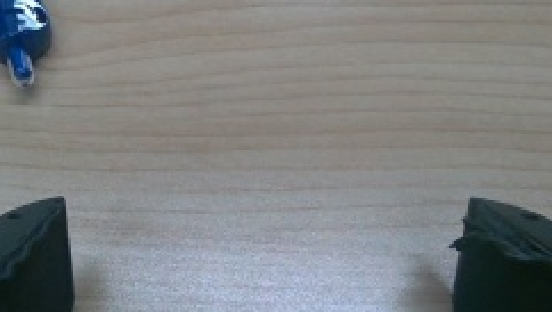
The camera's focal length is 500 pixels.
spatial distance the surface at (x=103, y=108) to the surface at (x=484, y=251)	93 mm
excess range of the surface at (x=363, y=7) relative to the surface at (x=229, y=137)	30 mm
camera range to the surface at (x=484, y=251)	83 mm
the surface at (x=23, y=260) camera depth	68 mm
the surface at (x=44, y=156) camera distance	116 mm
